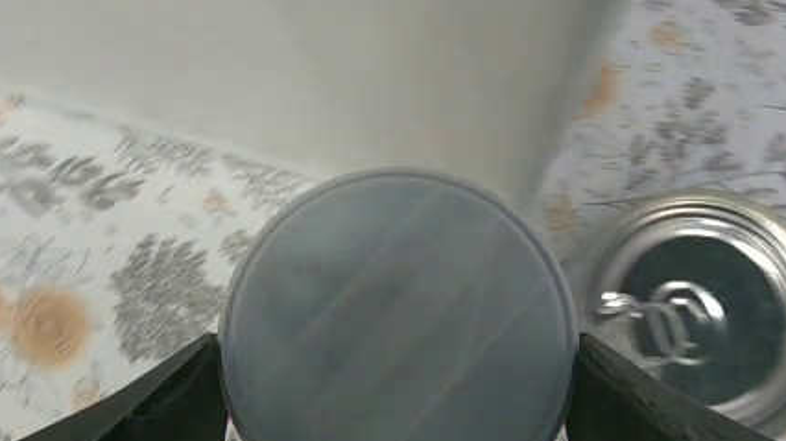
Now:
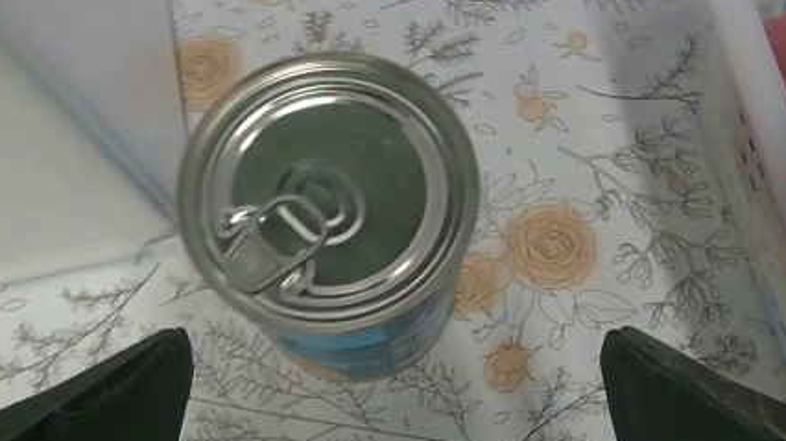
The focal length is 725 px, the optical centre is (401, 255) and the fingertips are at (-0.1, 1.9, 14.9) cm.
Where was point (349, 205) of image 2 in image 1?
[707, 338]
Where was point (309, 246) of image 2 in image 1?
[661, 356]
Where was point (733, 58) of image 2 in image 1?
out of view
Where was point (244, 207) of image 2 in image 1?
[625, 296]
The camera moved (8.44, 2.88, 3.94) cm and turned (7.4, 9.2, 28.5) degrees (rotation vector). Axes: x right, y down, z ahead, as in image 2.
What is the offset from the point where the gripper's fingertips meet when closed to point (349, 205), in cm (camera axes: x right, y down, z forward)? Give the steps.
Match in image 1: (707, 338)
Lens distortion: small
Corrected for the turn = (707, 338) rotated by (-7.4, -9.2, -28.5) degrees = (608, 301)
Parallax in x = 608 - 349 = 259 px
Pixels from centre = 608 - 401 = 207 px
Depth = (focal length * move right - pixels from centre * move ahead) / parallax = (725 * 8.44 - 207 * 3.94) / 259 = (6119 - 815.58) / 259 = 5303.42 / 259 = 20.5 cm
Right of the camera = (x - centre x) * depth / focal length = (349 - 401) * 20.5 / 725 = -1.5 cm
Down from the camera = (y - centre y) * depth / focal length = (205 - 255) * 20.5 / 725 = -1.4 cm
Offset = (right, down, depth) - fingertips = (-1.5, -1.4, 20.5) - (-0.1, 1.9, 14.9) = (-1.4, -3.3, 5.6) cm
Between the fingers? no
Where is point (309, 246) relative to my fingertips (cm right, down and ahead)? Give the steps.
Match in image 1: (661, 356)
Lens distortion: small
Corrected for the turn = (661, 356) rotated by (-7.4, -9.2, -28.5) degrees = (581, 337)
Parallax in x = 581 - 309 = 272 px
Pixels from centre = 581 - 401 = 180 px
Depth = (focal length * move right - pixels from centre * move ahead) / parallax = (725 * 8.44 - 180 * 3.94) / 272 = (6119 - 709.2) / 272 = 5409.8 / 272 = 19.9 cm
Right of the camera = (x - centre x) * depth / focal length = (309 - 401) * 19.9 / 725 = -2.5 cm
Down from the camera = (y - centre y) * depth / focal length = (246 - 255) * 19.9 / 725 = -0.2 cm
Offset = (right, down, depth) - fingertips = (-2.5, -0.2, 19.9) - (-0.1, 1.9, 14.9) = (-2.4, -2.1, 5.0) cm
Between the fingers? no
